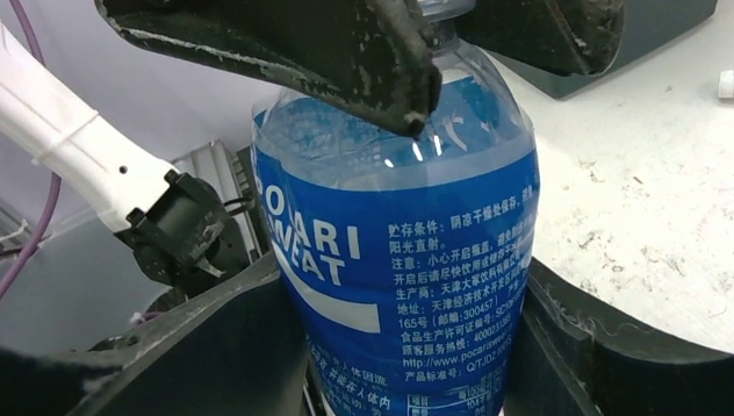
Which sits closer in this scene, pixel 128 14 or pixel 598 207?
pixel 128 14

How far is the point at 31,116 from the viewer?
1.323ft

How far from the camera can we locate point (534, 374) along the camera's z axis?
9.8 cm

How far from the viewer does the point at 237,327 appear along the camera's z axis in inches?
3.46

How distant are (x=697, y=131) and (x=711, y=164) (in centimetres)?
5.0

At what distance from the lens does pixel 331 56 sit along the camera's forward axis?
7.2cm

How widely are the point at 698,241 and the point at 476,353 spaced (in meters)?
0.424

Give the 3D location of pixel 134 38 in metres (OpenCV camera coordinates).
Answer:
(-0.044, -0.032, 0.099)

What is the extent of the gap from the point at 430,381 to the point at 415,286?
0.95 inches

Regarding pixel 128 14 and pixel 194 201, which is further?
pixel 194 201

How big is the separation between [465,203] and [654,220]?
0.450 m

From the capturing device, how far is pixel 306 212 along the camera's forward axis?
3.43 inches

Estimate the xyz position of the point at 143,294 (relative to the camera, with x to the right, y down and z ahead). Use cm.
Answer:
(-25.7, 10.0, 61.0)

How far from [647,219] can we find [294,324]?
43.6 centimetres

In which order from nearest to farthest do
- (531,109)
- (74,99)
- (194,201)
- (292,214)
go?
(292,214)
(74,99)
(194,201)
(531,109)

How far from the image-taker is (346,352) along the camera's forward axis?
0.331 ft

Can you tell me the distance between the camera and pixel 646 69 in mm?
592

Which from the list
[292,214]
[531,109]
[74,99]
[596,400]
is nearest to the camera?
[596,400]

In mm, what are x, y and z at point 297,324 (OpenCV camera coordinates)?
(-16, 28, 126)

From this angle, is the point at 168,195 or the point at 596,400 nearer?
the point at 596,400

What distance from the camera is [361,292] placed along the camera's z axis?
9.0 cm

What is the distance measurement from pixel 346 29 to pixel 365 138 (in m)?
0.020

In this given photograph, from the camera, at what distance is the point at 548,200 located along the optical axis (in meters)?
0.508
